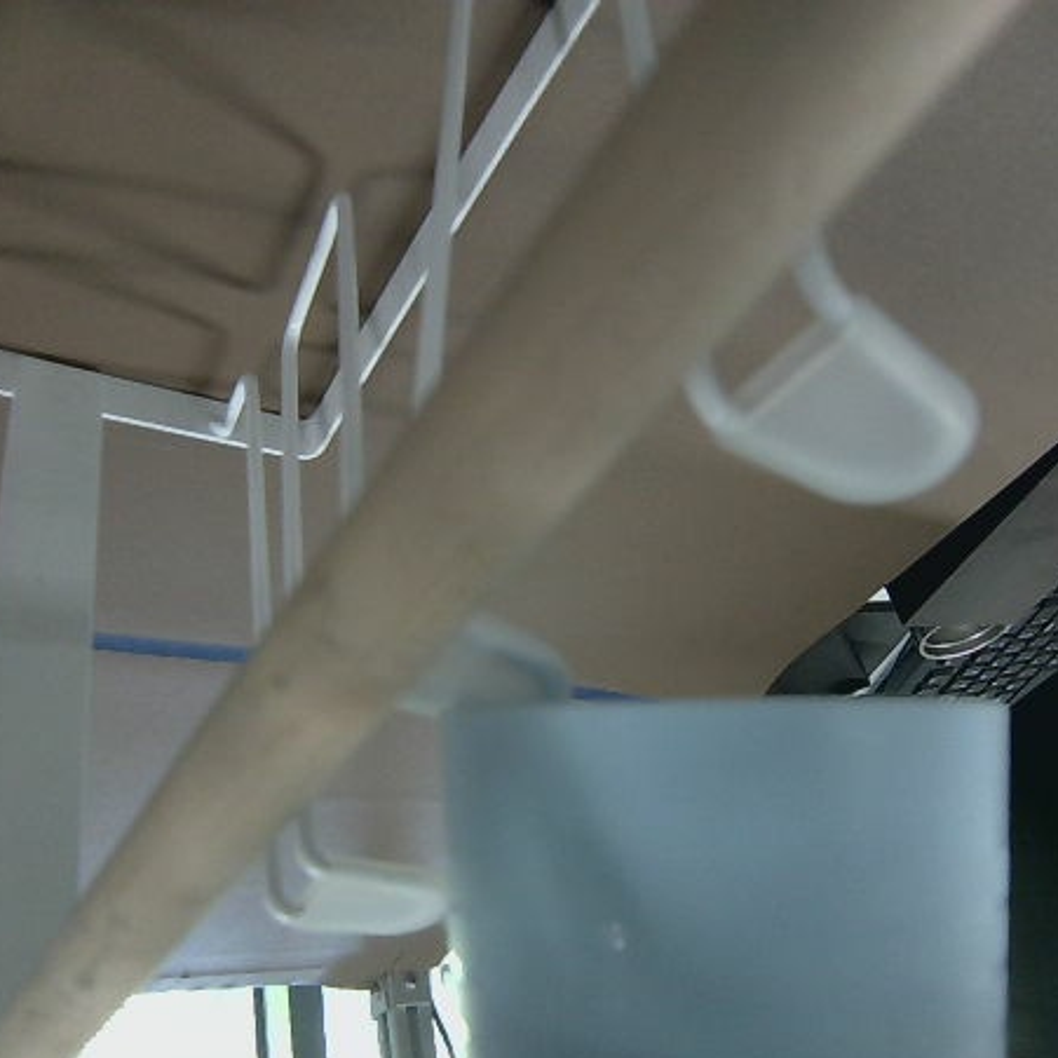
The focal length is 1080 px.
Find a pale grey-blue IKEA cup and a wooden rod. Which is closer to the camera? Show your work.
Pale grey-blue IKEA cup: at (728, 909), depth ~ 9.6 cm
Wooden rod: at (775, 104), depth ~ 6.0 cm
Compare the depths: 6.0 < 9.6
Closer: wooden rod
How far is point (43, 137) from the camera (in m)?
0.223
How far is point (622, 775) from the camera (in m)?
0.096
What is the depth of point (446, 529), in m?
0.078
